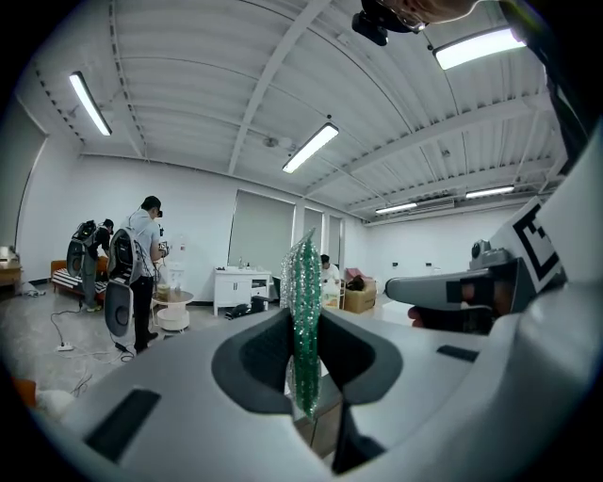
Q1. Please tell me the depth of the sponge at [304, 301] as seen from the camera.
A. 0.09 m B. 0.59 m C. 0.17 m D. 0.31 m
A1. A.

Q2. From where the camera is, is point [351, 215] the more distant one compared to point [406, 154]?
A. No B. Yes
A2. B.

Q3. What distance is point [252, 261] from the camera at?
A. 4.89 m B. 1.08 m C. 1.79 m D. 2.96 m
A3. D.

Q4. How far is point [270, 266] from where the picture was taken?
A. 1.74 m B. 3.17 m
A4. B.

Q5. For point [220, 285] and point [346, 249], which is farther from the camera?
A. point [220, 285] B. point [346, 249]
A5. B.

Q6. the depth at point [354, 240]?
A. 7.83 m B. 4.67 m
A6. B.

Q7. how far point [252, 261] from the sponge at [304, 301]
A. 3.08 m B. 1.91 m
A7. A.

